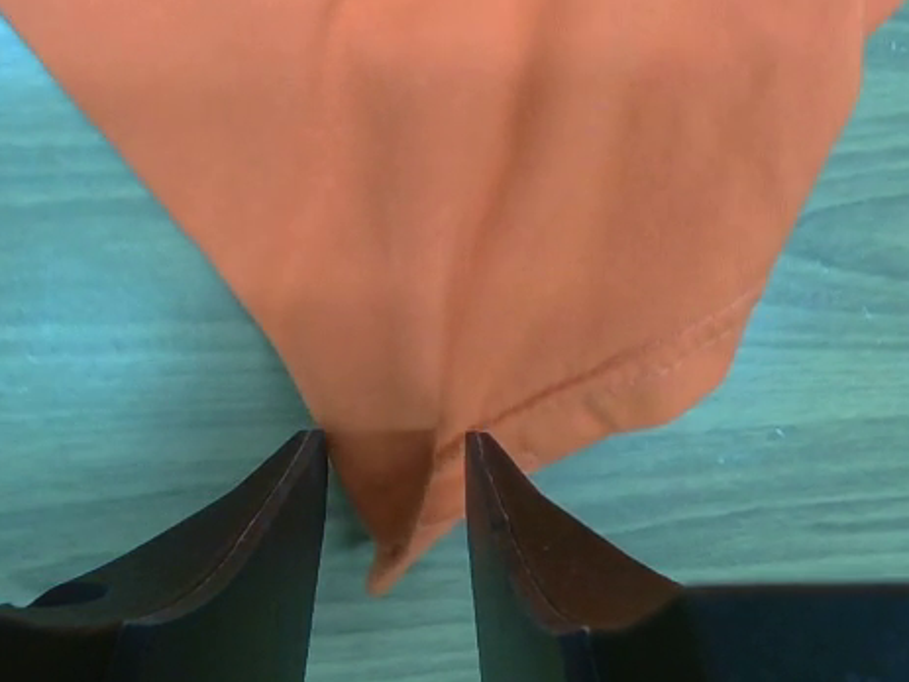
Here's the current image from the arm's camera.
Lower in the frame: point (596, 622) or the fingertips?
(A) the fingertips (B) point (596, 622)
(B)
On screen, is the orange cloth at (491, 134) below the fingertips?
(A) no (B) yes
(A)
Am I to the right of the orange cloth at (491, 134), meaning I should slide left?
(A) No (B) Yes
(A)
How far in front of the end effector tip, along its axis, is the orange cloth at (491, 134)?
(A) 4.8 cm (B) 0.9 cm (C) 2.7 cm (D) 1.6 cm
(A)
